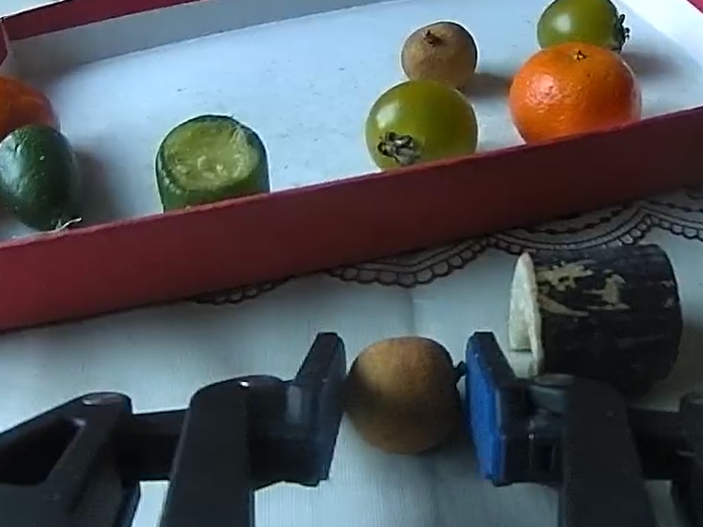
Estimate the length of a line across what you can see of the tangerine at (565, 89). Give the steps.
Real span ≈ 4.2 cm
Edge pixels: (510, 102), (633, 74)
Span in the image = sqrt((633 - 510)^2 + (102 - 74)^2) = 126 px
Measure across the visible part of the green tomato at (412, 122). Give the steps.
Real span ≈ 3.4 cm
Edge pixels: (364, 131), (473, 111)
Span in the image = sqrt((473 - 364)^2 + (131 - 111)^2) = 111 px
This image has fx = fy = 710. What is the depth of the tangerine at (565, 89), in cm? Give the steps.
Distance from the camera = focal length * real span / span in the image = 710 * 4.2 / 126 = 23.7 cm
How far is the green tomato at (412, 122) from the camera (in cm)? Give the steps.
Distance from the camera = focal length * real span / span in the image = 710 * 3.4 / 111 = 21.7 cm
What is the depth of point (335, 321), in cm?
18.7
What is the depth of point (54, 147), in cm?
21.7
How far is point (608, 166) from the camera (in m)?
0.203
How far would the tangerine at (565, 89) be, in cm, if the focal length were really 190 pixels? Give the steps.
Distance from the camera = focal length * real span / span in the image = 190 * 4.2 / 126 = 6.3 cm
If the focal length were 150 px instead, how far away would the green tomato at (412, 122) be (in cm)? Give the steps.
Distance from the camera = focal length * real span / span in the image = 150 * 3.4 / 111 = 4.6 cm
